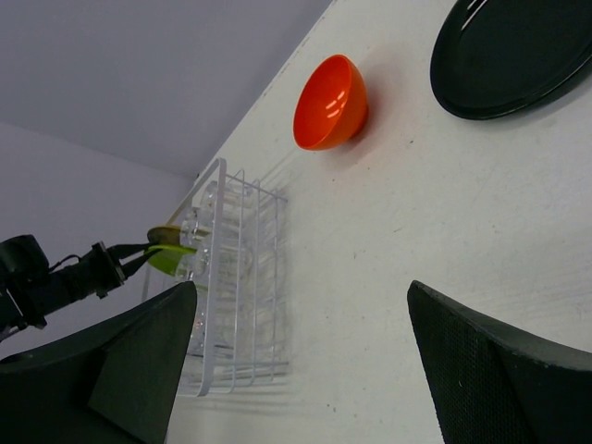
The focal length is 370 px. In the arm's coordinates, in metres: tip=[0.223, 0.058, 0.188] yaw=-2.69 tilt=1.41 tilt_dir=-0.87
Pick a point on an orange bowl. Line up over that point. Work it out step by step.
Orange bowl: pixel (331, 108)
Where the gripper would land: (530, 312)
Offset right in the picture ≈ -0.159 m
Offset up in the picture ≈ 0.272 m
Picture right, in the arm's axes = (cos(yaw), sin(yaw)) = (cos(-2.69), sin(-2.69)) = (-0.900, -0.436)
Picture up, in the arm's axes = (-sin(yaw), cos(yaw)) = (0.436, -0.900)
Move = offset right * picture right + offset up * picture up = -0.159 * (-0.900, -0.436) + 0.272 * (0.436, -0.900) = (0.262, -0.175) m
New position = tip + move = (0.223, 0.058) + (0.262, -0.175) = (0.485, -0.117) m
Length of the move = sqrt(0.262^2 + (-0.175)^2) = 0.315 m
Already lined up (within 0.02 m)? 0.315 >= 0.02, so no
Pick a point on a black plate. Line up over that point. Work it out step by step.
Black plate: pixel (506, 55)
Where the gripper would land: (530, 312)
Offset right in the picture ≈ 0.033 m, ignoring height (the point only appears left of the landing spot because of the viewpoint)
Offset up in the picture ≈ 0.196 m
Picture right, in the arm's axes = (cos(yaw), sin(yaw)) = (cos(-2.69), sin(-2.69)) = (-0.900, -0.436)
Picture up, in the arm's axes = (-sin(yaw), cos(yaw)) = (0.436, -0.900)
Move = offset right * picture right + offset up * picture up = 0.033 * (-0.900, -0.436) + 0.196 * (0.436, -0.900) = (0.056, -0.191) m
New position = tip + move = (0.223, 0.058) + (0.056, -0.191) = (0.279, -0.133) m
Length of the move = sqrt(0.056^2 + (-0.191)^2) = 0.199 m
Already lined up (within 0.02 m)? 0.199 >= 0.02, so no
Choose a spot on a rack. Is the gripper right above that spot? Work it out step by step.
Rack: pixel (250, 319)
Where the gripper would land: (530, 312)
Offset right in the picture ≈ -0.397 m
Offset up in the picture ≈ 0.048 m
Picture right, in the arm's axes = (cos(yaw), sin(yaw)) = (cos(-2.69), sin(-2.69)) = (-0.900, -0.436)
Picture up, in the arm's axes = (-sin(yaw), cos(yaw)) = (0.436, -0.900)
Move = offset right * picture right + offset up * picture up = -0.397 * (-0.900, -0.436) + 0.048 * (0.436, -0.900) = (0.378, 0.130) m
New position = tip + move = (0.223, 0.058) + (0.378, 0.130) = (0.601, 0.188) m
Length of the move = sqrt(0.378^2 + 0.130^2) = 0.400 m
Lined up (within 0.02 m)? 0.400 >= 0.02, so no
